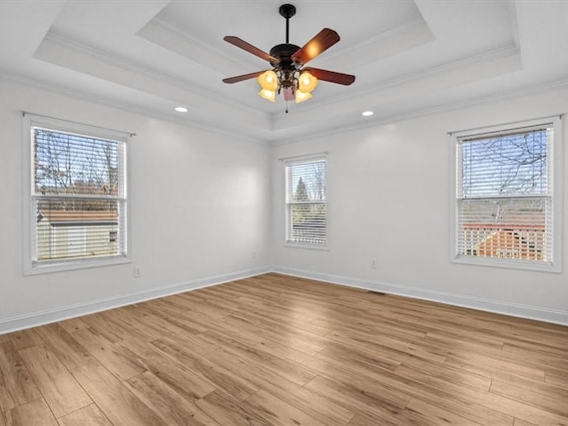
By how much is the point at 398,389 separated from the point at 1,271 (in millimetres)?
3738

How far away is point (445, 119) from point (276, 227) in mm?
3339

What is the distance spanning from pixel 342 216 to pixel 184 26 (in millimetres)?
3285

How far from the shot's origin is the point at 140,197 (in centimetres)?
418

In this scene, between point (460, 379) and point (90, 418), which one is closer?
point (90, 418)

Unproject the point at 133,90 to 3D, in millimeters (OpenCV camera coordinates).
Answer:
(-1680, -1372, 3553)

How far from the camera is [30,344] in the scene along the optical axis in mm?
2853

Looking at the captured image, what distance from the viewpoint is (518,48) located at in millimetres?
2966

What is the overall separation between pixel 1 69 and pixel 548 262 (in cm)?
588

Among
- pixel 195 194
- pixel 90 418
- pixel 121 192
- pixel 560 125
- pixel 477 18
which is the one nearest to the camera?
pixel 90 418

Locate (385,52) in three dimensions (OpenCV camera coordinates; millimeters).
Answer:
(1062, -1675, 3241)

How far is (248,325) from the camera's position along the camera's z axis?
3230 millimetres

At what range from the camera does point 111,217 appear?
157 inches

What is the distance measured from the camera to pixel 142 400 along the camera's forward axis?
1.98 meters

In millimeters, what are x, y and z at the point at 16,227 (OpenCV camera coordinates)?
(-2697, 150, 3244)

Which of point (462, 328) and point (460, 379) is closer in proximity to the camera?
point (460, 379)

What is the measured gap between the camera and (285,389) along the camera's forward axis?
6.78 ft

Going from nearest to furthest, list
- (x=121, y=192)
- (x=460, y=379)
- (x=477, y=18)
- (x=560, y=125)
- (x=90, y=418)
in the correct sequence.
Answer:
(x=90, y=418), (x=460, y=379), (x=477, y=18), (x=560, y=125), (x=121, y=192)

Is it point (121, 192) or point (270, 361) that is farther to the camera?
point (121, 192)

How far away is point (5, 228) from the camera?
3.18 meters

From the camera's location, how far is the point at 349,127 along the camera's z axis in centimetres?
482

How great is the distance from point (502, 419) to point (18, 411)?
2805 mm

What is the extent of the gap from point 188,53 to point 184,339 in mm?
2866
